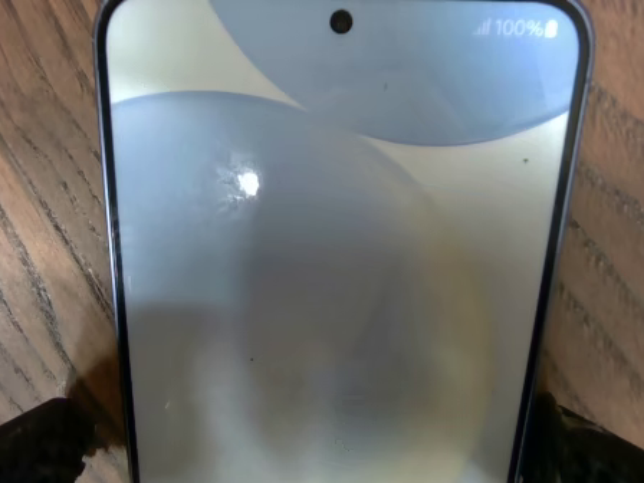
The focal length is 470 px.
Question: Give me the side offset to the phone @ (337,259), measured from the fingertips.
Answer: 0.6 cm to the right

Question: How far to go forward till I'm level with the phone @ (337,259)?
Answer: 0.5 cm

